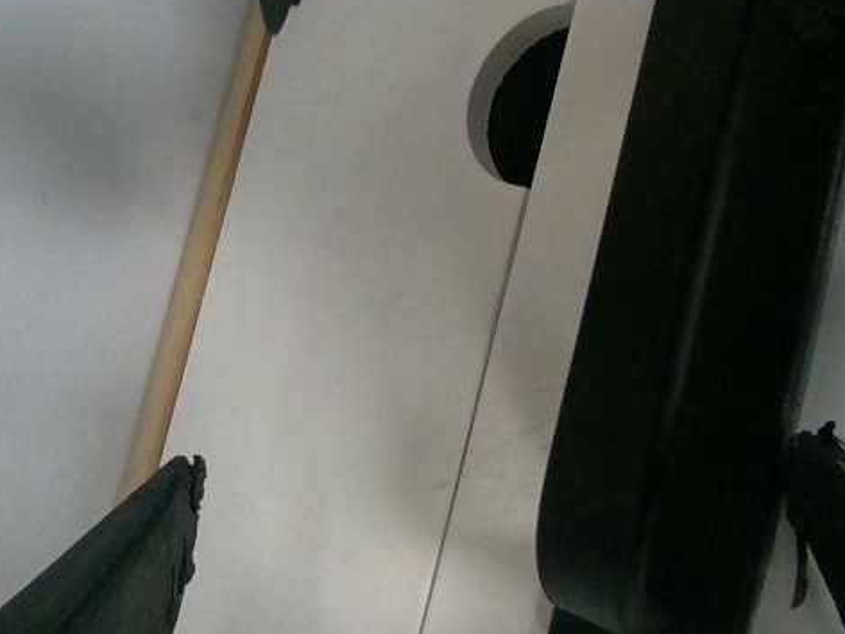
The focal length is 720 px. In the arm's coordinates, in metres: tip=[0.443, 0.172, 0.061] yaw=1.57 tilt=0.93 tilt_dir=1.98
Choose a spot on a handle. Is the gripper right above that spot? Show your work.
Handle: pixel (654, 455)
Spot straight below the gripper: (459, 460)
Offset right in the picture ~ 0.005 m
Offset up in the picture ~ 0.007 m
Picture right, in the arm's axes = (cos(yaw), sin(yaw)) = (cos(1.57), sin(1.57)) = (0.001, 1.000)
Picture up, in the arm's axes = (-sin(yaw), cos(yaw)) = (-1.000, 0.001)
Move = offset right * picture right + offset up * picture up = 0.005 * (0.001, 1.000) + 0.007 * (-1.000, 0.001) = (-0.007, 0.005) m
Goal = tip + move = (0.443, 0.172) + (-0.007, 0.005) = (0.436, 0.177) m
Distance to move = sqrt((-0.007)**2 + 0.005**2) = 0.009 m
Lined up (within 0.02 m)? 0.009 < 0.02, so yes
